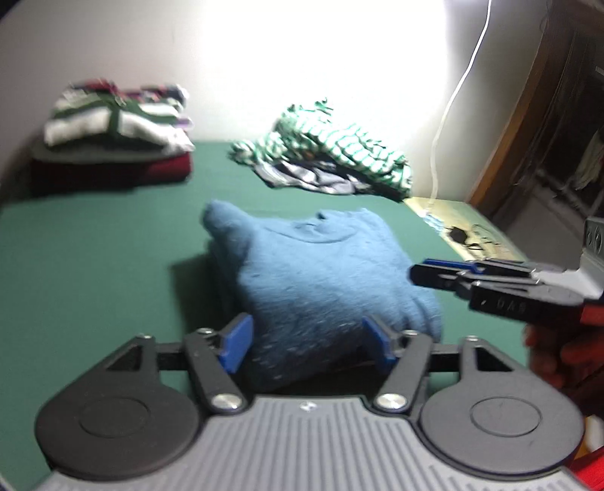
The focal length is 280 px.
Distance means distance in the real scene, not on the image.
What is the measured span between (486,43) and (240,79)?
0.935 m

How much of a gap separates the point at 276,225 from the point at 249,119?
430mm

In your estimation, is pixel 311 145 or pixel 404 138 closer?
pixel 311 145

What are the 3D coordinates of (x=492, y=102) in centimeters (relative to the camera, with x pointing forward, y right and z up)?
(92.4, 80.3, 65.7)

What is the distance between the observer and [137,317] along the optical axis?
0.212 meters

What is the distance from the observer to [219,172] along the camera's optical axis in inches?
18.30

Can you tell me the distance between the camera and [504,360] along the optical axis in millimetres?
71

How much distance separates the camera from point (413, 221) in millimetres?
547

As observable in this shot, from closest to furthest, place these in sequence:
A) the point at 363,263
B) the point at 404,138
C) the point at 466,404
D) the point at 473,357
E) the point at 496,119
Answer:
the point at 466,404, the point at 473,357, the point at 363,263, the point at 404,138, the point at 496,119

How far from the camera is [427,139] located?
2.935 ft

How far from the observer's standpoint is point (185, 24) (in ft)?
1.210

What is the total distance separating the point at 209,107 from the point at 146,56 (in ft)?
0.613

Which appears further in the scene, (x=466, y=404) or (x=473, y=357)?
(x=473, y=357)

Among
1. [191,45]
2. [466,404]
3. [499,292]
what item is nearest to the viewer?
[466,404]

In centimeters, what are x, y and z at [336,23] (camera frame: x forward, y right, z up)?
(50.0, 6.0, 53.4)

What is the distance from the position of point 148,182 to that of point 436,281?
0.395 m

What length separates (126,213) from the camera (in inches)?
12.12

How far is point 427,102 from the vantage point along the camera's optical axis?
77.9 centimetres

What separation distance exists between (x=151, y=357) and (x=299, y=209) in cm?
38.5

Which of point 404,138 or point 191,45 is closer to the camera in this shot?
point 191,45

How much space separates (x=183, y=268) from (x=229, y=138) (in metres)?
0.424

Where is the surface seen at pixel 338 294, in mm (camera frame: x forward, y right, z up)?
(197, 19, -31)

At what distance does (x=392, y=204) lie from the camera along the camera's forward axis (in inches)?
22.65
